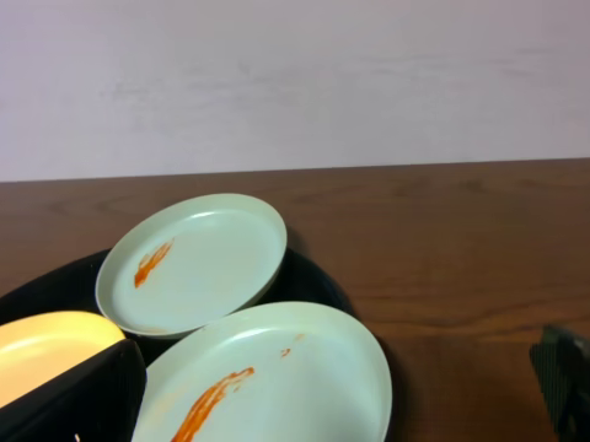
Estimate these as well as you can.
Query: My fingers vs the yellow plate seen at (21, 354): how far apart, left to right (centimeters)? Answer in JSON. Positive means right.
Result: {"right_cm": -25.5}
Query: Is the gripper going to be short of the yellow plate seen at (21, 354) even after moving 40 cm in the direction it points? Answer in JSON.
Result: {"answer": false}
